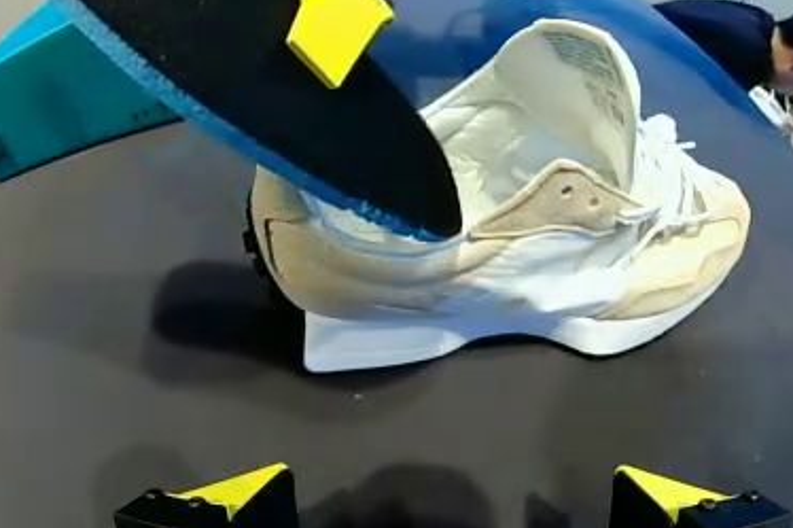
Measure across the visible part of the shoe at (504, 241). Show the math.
Actual size ≈ 14.1 cm
Endpoints: (431, 103), (560, 346)
Size in pixels = √((560 − 431)² + (346 − 103)²) = 275 px
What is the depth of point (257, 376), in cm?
22.0
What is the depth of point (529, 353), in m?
0.24
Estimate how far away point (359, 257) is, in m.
0.17
